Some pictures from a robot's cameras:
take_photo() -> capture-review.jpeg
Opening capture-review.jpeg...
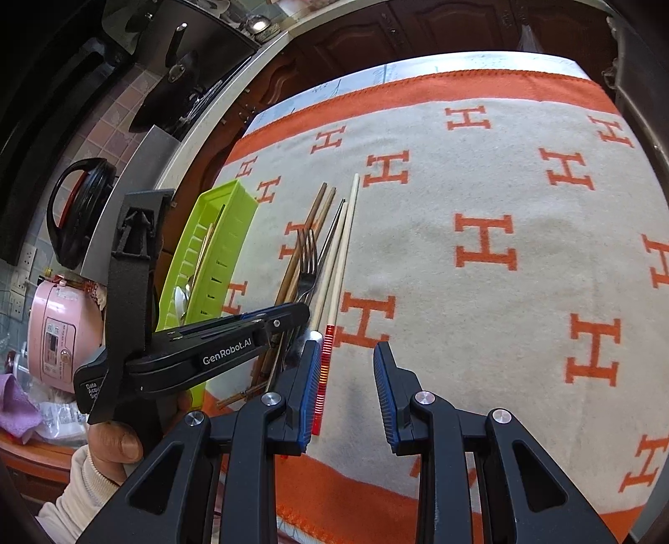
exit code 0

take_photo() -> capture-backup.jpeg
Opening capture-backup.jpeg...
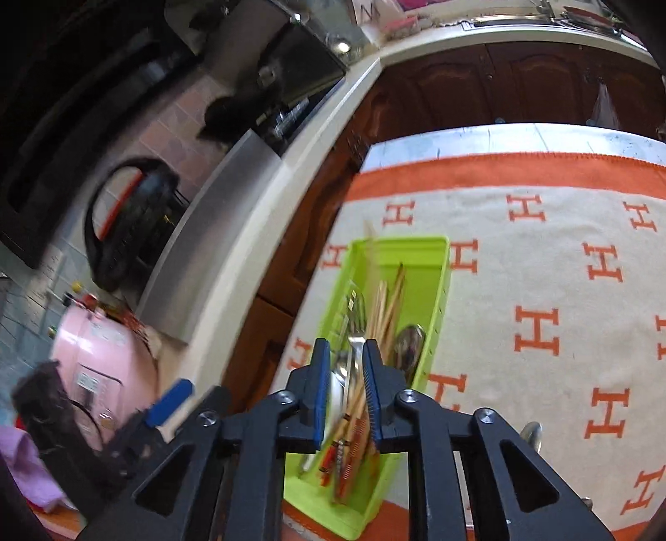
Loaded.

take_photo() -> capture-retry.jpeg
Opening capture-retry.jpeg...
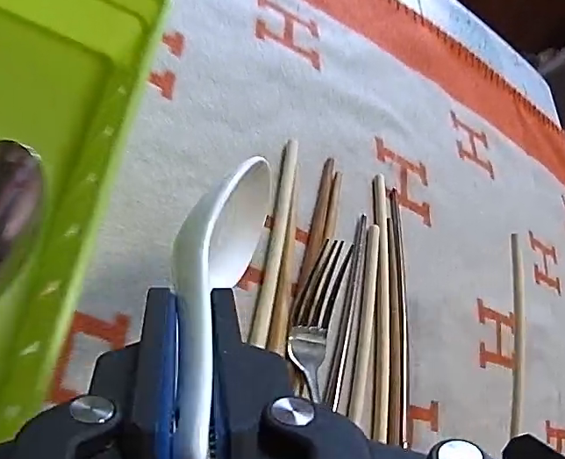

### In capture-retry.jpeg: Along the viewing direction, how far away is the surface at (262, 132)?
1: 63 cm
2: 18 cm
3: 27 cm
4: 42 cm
3: 27 cm

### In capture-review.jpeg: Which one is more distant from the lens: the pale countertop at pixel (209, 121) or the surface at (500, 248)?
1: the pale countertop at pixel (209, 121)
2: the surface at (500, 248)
1: the pale countertop at pixel (209, 121)

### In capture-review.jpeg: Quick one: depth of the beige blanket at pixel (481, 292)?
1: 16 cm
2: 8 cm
1: 16 cm

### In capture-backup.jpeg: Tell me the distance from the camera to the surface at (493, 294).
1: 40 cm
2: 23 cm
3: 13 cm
2: 23 cm

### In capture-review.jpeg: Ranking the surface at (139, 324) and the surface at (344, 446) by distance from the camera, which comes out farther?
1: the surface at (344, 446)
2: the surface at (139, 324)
1: the surface at (344, 446)

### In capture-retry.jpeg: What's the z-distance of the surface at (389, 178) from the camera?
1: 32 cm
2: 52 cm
1: 32 cm

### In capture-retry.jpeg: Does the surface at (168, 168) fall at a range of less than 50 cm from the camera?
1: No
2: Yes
2: Yes

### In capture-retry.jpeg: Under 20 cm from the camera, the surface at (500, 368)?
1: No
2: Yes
1: No

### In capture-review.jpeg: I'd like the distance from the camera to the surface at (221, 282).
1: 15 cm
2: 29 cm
2: 29 cm

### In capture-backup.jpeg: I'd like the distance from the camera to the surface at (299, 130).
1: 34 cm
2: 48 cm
2: 48 cm

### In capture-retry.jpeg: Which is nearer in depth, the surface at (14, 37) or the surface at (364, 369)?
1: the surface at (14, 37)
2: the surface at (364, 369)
1: the surface at (14, 37)

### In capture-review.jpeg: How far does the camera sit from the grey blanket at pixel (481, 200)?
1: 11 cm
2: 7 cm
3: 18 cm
3: 18 cm

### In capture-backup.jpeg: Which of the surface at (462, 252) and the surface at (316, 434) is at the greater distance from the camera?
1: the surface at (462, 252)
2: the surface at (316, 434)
1: the surface at (462, 252)

